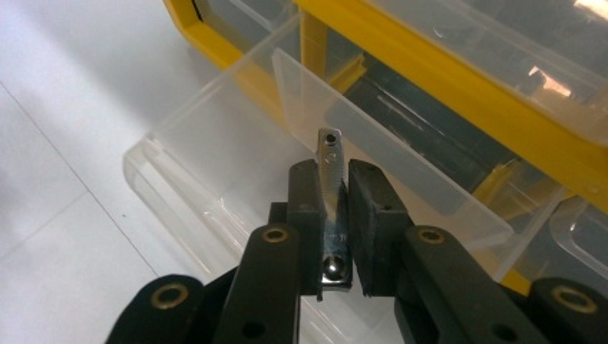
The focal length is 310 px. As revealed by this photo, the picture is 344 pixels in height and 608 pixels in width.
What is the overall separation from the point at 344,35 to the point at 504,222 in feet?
0.289

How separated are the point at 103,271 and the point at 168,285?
6.93 inches

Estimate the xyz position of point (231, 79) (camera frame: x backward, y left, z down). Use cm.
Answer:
(-12.8, 3.0, -3.8)

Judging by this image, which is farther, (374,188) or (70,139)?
(70,139)

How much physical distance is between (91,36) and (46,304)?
8.55 inches

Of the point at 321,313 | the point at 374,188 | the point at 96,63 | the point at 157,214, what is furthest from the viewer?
the point at 96,63

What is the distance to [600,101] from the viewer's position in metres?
0.079

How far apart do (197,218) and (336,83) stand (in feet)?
0.425

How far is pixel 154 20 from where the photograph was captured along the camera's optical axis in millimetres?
276

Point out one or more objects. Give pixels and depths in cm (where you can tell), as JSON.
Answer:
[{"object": "unlabelled metal strip", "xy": [330, 154], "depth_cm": 9.5}, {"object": "clear drawer", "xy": [215, 135]}]

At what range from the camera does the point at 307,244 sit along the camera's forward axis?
0.078 metres

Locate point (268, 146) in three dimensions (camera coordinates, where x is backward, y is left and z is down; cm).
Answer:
(-22.4, 2.5, -1.8)

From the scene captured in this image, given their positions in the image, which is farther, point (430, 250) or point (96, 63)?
point (96, 63)

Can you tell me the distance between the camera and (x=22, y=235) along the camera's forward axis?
206 millimetres

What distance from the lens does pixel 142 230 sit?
20.6cm

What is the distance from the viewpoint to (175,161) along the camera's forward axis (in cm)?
22.4

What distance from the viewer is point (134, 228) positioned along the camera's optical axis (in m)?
0.206

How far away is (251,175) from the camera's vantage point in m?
0.218
